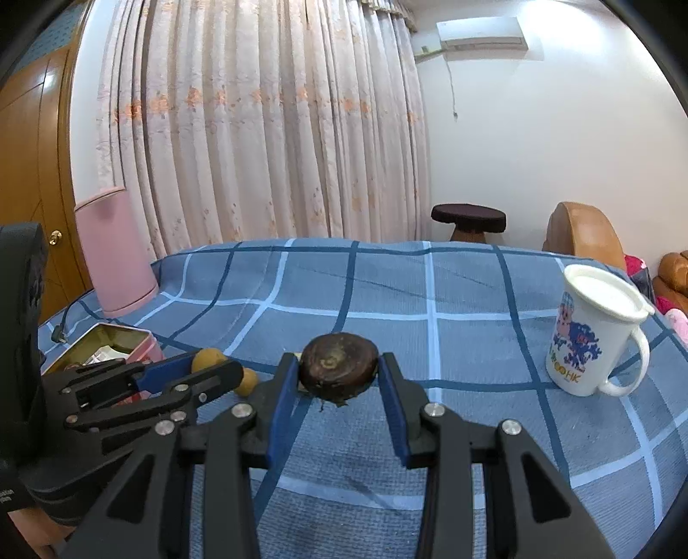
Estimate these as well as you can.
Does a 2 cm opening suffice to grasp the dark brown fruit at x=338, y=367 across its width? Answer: Nope
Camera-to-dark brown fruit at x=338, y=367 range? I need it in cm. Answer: 11.3
